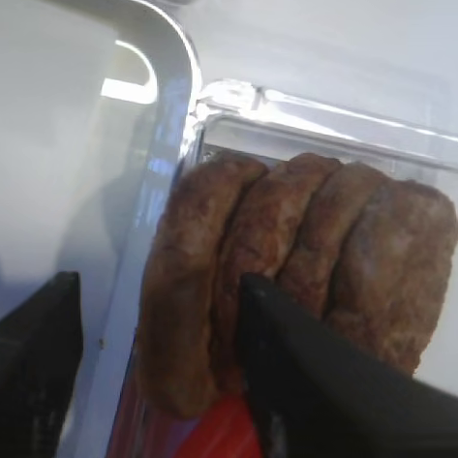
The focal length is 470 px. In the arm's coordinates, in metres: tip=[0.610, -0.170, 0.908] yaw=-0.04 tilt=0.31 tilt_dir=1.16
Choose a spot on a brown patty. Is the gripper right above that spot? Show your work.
Brown patty: at (393, 273)
Spot straight below the gripper: (154, 291)
Gap right in the image ≈ 0.075 m
Gap up in the image ≈ 0.004 m
Image right, in the arm's axes = (cos(yaw), sin(yaw)) = (cos(-0.04), sin(-0.04)) = (0.999, -0.040)
Image up, in the arm's axes = (-sin(yaw), cos(yaw)) = (0.040, 0.999)
Move = gap right × image right + gap up × image up = 0.075 × (0.999, -0.040) + 0.004 × (0.040, 0.999) = (0.075, 0.001) m
Target = tip + move = (0.610, -0.170) + (0.075, 0.001) = (0.685, -0.169) m
Length of the move = √(0.075² + 0.001²) = 0.075 m
Lined up (within 0.02 m)? 0.075 ≥ 0.02, so no
